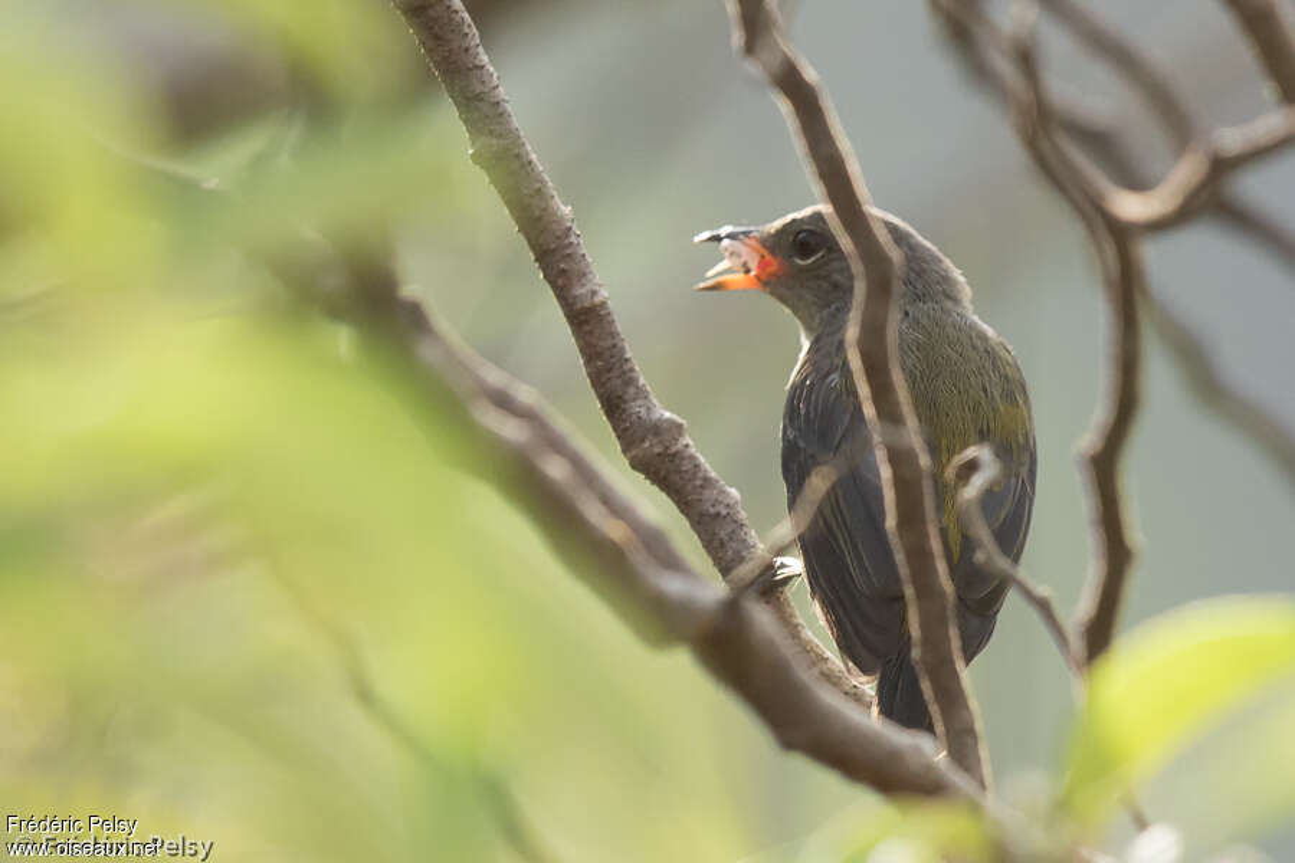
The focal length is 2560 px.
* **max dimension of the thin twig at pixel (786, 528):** 2.5 centimeters
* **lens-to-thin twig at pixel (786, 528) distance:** 40.4 centimeters
